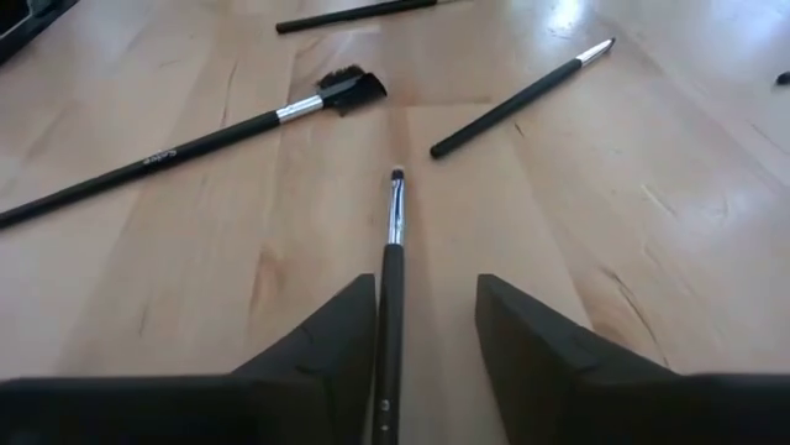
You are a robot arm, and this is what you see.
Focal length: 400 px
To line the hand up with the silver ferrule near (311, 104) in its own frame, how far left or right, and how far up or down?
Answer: 40 mm to the left / 46 mm up
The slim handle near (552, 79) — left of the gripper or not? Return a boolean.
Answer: false
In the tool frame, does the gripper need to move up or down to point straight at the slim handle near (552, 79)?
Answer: up
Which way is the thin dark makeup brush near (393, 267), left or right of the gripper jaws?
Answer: left
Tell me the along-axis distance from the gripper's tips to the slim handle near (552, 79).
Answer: 68 mm
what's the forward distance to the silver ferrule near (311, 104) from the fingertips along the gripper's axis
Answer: 56 mm
